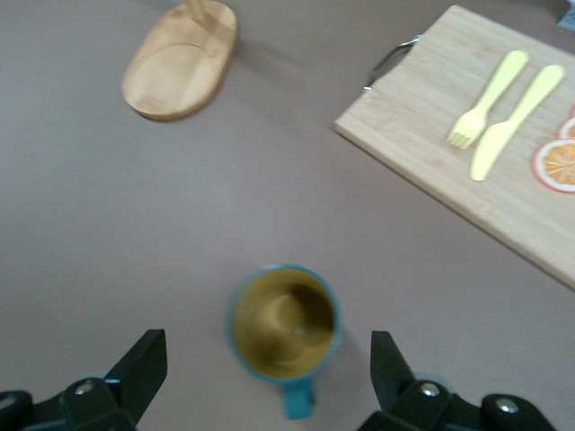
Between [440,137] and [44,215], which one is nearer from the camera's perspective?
[440,137]

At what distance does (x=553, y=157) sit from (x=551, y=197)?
4.4 centimetres

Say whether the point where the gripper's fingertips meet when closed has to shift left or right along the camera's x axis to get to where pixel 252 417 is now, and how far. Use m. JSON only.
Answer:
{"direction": "left", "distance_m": 0.024}

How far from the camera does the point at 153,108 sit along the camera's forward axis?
45.7 centimetres

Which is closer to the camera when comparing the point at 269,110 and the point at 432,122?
the point at 432,122

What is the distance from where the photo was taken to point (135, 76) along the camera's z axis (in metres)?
0.483

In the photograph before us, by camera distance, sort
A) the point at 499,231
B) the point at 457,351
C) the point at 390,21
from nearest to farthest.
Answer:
the point at 457,351, the point at 499,231, the point at 390,21

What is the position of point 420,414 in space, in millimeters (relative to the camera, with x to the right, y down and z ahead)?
(35, 53, 93)

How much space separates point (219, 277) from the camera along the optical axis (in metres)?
0.367

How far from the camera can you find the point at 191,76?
0.469m

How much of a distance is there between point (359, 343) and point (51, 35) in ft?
2.147

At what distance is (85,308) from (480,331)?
15.70 inches

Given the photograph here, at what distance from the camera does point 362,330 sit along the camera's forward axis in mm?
329

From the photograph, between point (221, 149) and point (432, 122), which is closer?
point (432, 122)

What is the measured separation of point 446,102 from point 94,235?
0.436 metres

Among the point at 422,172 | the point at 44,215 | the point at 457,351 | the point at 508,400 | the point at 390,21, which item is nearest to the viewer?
the point at 508,400

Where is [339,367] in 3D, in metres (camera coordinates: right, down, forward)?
(0.045, 0.137, 0.320)

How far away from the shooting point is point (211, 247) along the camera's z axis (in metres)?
0.382

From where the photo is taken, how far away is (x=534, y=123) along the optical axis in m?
0.371

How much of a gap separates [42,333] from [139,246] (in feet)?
0.437

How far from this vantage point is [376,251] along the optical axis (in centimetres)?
35.7

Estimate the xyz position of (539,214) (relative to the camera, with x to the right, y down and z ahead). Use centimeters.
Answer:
(24.2, -0.5, 33.6)

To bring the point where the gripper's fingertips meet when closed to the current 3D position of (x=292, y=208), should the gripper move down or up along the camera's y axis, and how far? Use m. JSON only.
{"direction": "up", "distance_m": 0.074}

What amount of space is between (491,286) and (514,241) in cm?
4.9

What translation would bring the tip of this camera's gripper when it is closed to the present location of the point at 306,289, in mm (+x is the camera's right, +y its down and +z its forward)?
(25, 3, 158)

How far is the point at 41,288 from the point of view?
38.9cm

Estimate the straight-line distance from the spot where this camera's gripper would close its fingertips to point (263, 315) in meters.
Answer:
0.174
